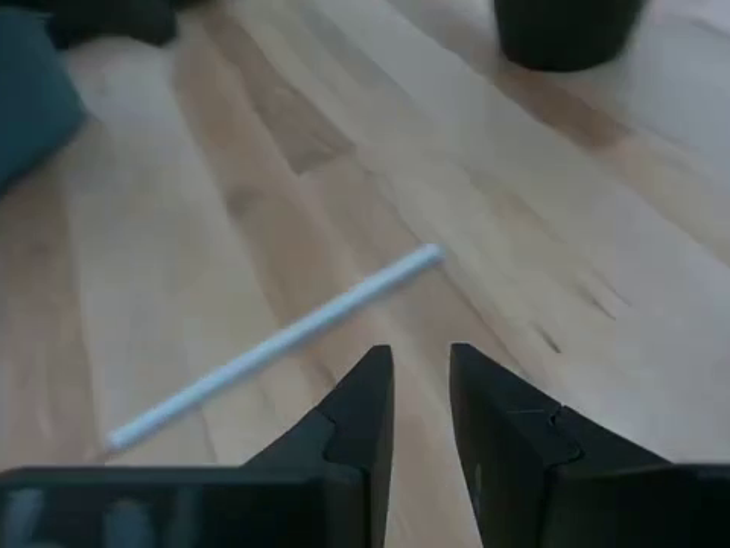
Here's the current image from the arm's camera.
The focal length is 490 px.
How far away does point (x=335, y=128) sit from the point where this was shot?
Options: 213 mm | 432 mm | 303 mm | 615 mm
303 mm
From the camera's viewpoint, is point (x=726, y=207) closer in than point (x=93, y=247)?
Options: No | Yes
Yes
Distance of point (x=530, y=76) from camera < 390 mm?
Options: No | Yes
Yes
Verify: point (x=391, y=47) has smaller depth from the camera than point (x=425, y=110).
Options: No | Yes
No
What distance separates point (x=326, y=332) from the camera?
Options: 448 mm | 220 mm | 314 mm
220 mm
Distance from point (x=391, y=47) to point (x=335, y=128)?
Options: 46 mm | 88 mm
88 mm
